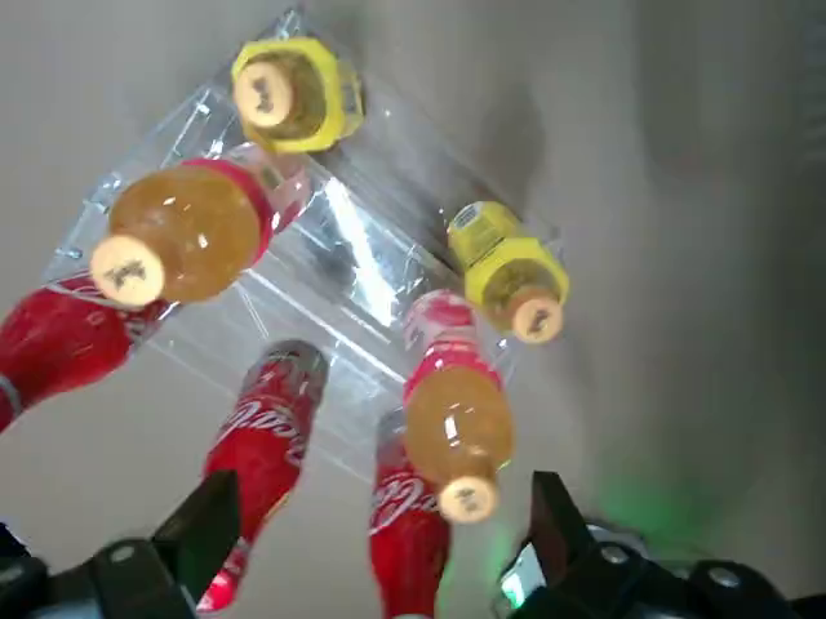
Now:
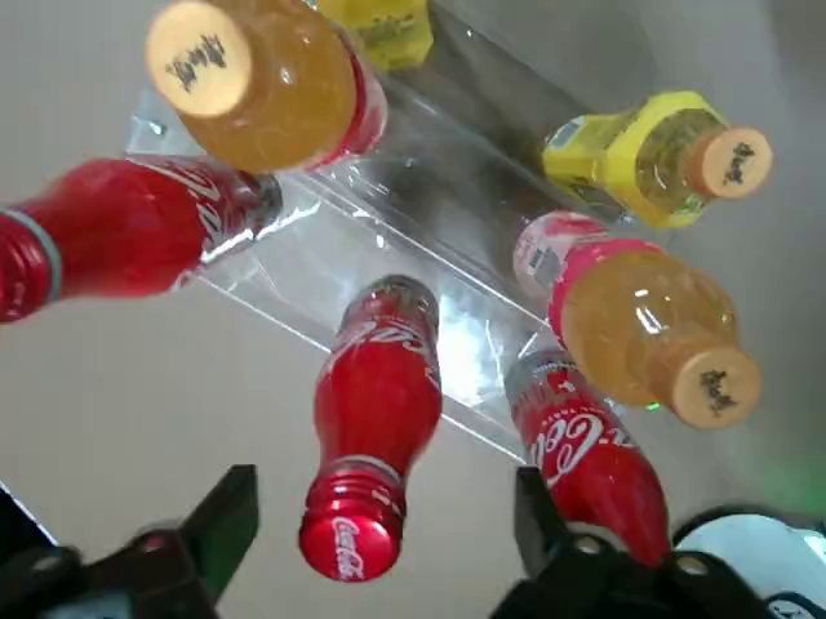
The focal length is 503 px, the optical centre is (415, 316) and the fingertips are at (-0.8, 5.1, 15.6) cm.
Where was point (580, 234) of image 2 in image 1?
[447, 325]
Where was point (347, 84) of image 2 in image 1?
[250, 231]
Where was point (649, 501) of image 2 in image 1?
[436, 556]
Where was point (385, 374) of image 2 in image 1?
[253, 458]
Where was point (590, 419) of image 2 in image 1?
[415, 484]
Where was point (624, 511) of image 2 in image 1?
[412, 562]
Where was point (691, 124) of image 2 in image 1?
[524, 272]
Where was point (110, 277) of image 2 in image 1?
[54, 385]
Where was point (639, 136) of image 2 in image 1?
[488, 271]
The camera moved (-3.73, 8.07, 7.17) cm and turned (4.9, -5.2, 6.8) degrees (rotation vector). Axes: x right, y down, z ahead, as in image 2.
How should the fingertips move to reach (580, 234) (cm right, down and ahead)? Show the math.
Match in image 1: (447, 325)
Lens distortion: small
Without the rotation = (447, 325) rotated by (-4.9, 5.2, -6.8) degrees = (497, 362)
Disparity in y = 362 - 234 = 128 px
Pixels from centre = 362 - 316 = 46 px
Depth = (focal length * move down - pixels from centre * move ahead) / disparity = (503 * 8.07 - 46 * 7.17) / 128 = (4059.21 - 329.82) / 128 = 3729.39 / 128 = 29.1 cm
Right of the camera = (x - centre x) * depth / focal length = (580 - 415) * 29.1 / 503 = 9.5 cm
Down from the camera = (y - centre y) * depth / focal length = (234 - 316) * 29.1 / 503 = -4.7 cm
Offset = (right, down, depth) - fingertips = (9.5, -4.7, 29.1) - (-0.8, 5.1, 15.6) = (10.3, -9.8, 13.5) cm
Would closing now pinch that exact spot? no
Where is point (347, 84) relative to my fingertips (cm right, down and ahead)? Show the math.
Match in image 1: (250, 231)
Lens distortion: small
Without the rotation = (250, 231) rotated by (-4.9, 5.2, -6.8) degrees = (294, 293)
Disparity in y = 293 - 84 = 209 px
Pixels from centre = 293 - 316 = -23 px
Depth = (focal length * move down - pixels from centre * move ahead) / disparity = (503 * 8.07 - (-23) * 7.17) / 209 = (4059.21 - (-164.91)) / 209 = 4224.12 / 209 = 20.2 cm
Right of the camera = (x - centre x) * depth / focal length = (347 - 415) * 20.2 / 503 = -2.7 cm
Down from the camera = (y - centre y) * depth / focal length = (84 - 316) * 20.2 / 503 = -9.3 cm
Offset = (right, down, depth) - fingertips = (-2.7, -9.3, 20.2) - (-0.8, 5.1, 15.6) = (-1.9, -14.4, 4.6) cm
Would closing now pinch that exact spot? no
